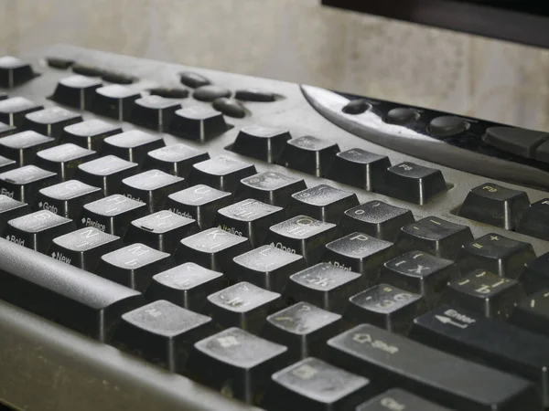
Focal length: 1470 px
Give me the range from the camera to the small square key near (236, 363). Tell me briefly.
Maybe 32.4 cm.

Give me the range from the camera to pixel (298, 152). Tell me briefly.
Maybe 44.7 cm.

Give me the range from the camera to pixel (35, 334). Tell me briefly.
Maybe 35.5 cm.

Give me the range from the camera to pixel (209, 268). Tell me briefly.
Maybe 37.5 cm.

